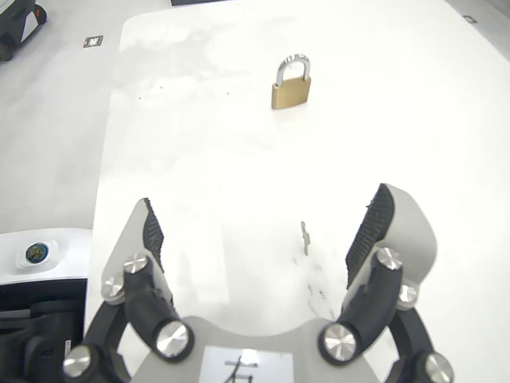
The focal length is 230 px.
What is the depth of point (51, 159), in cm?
107.2
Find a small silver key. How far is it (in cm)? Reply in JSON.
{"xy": [304, 238], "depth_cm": 20.1}
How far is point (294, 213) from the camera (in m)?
0.213
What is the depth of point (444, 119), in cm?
26.0
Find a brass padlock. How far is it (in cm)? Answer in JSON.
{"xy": [292, 85], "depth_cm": 25.0}
